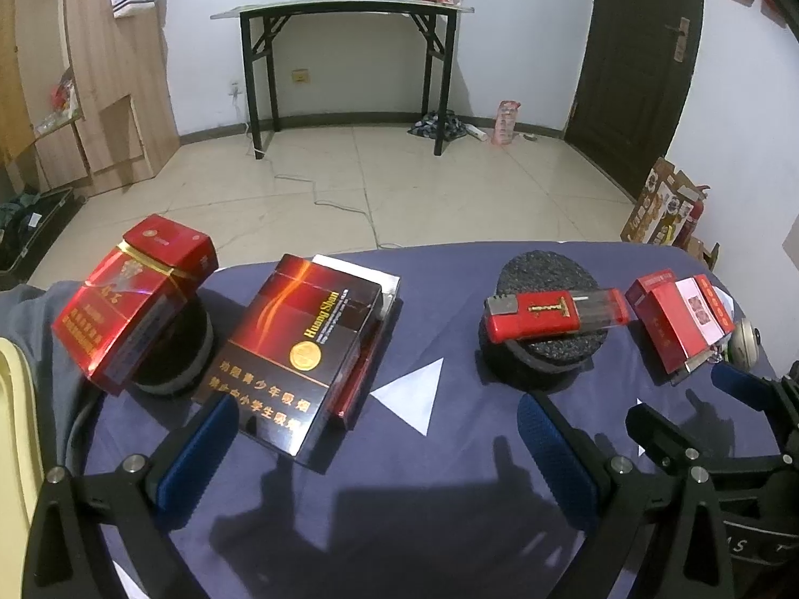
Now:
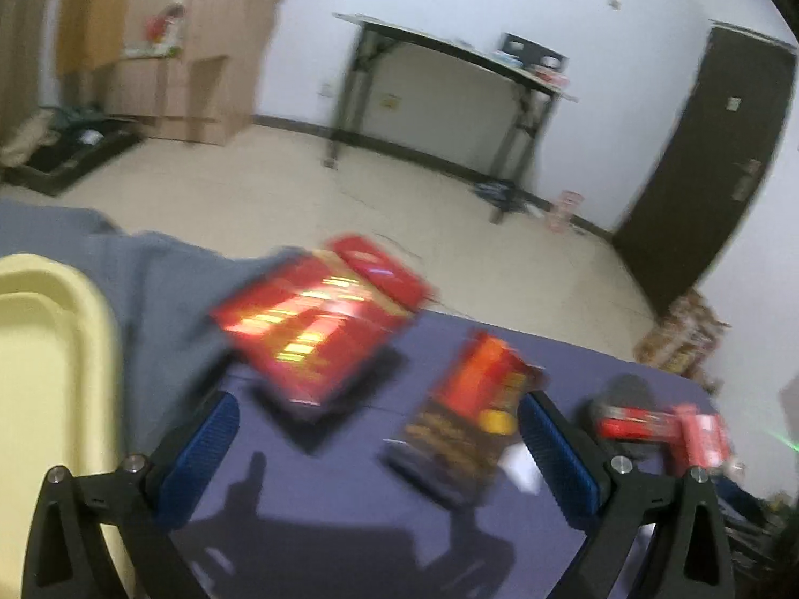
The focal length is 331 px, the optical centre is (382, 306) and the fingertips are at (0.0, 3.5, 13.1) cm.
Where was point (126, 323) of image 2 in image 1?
[39, 364]
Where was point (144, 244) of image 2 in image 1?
[49, 296]
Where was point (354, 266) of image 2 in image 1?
[135, 245]
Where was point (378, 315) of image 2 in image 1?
[145, 282]
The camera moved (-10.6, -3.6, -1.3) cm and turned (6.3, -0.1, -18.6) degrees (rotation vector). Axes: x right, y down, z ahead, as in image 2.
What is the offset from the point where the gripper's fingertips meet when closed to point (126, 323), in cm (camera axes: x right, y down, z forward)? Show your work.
In image 1: (39, 364)
Lens distortion: too large to triangulate
Depth ~ 15.3 cm
Right of the camera ~ -15.2 cm
Down from the camera ~ 1.0 cm
Offset = (right, down, depth) - fingertips = (-15.2, 1.0, 15.3) - (0.0, 3.5, 13.1) = (-15.2, -2.5, 2.2) cm
If I closed now, would that point be between the fingertips? no
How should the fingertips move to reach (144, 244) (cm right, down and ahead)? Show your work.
In image 1: (49, 296)
Lens distortion: too large to triangulate
Depth ~ 18.7 cm
Right of the camera ~ -16.9 cm
Down from the camera ~ -4.4 cm
Offset = (right, down, depth) - fingertips = (-16.9, -4.4, 18.7) - (0.0, 3.5, 13.1) = (-16.9, -7.9, 5.6) cm
If I closed now, would that point be between the fingertips? no
